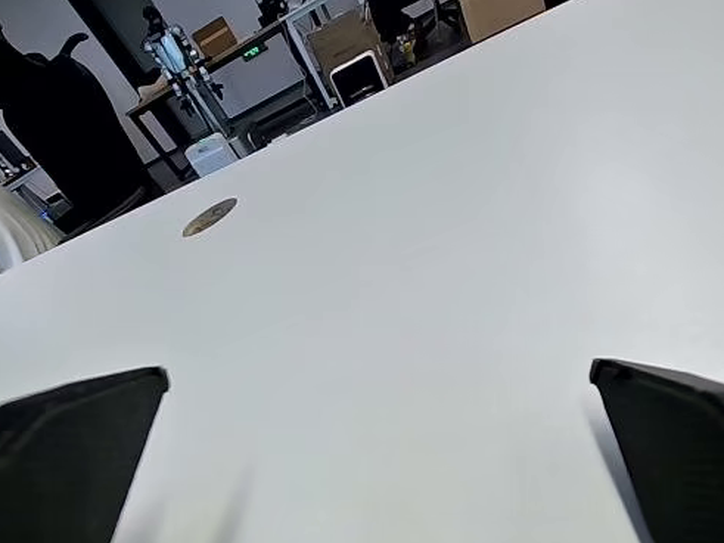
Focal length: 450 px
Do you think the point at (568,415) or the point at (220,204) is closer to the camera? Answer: point at (568,415)
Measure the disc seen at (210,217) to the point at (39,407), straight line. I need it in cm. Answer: 36.0
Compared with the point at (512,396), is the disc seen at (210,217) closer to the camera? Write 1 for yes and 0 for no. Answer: 0
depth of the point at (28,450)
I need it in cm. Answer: 6.1
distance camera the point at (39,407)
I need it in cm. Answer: 6.8
